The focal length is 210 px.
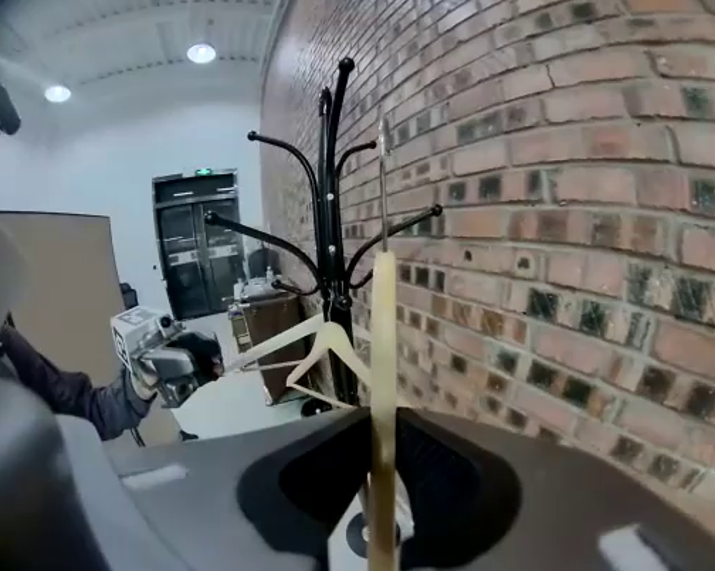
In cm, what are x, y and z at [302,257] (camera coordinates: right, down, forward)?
(-9.6, -5.0, 37.5)

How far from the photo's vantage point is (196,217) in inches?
172.24

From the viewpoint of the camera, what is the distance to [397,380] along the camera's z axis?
0.68 metres

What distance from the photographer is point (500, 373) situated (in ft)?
1.11

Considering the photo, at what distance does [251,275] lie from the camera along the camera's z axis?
9.078ft

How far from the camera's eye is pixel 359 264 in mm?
808

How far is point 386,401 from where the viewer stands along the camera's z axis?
0.10m

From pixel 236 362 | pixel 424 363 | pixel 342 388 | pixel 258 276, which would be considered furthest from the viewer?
pixel 258 276

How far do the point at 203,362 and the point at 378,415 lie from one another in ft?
0.93

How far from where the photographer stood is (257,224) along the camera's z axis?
4.74 meters

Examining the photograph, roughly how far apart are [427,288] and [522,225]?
0.848 feet

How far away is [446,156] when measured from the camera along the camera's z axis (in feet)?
1.26

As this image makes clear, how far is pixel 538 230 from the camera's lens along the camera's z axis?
0.838 feet

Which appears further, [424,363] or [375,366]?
[424,363]

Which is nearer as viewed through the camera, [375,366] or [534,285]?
[375,366]

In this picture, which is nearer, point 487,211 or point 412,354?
point 487,211

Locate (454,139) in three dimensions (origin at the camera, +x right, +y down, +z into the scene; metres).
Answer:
(0.183, -0.293, 0.358)

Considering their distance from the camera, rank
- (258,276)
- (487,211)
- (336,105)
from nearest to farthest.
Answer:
(336,105), (487,211), (258,276)

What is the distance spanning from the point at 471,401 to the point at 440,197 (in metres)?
0.46

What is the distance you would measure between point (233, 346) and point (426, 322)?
11.961 ft

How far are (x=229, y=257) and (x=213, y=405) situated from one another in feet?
12.54

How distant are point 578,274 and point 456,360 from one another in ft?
1.02

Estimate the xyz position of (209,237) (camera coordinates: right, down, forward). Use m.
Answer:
(-3.449, -1.148, 4.567)
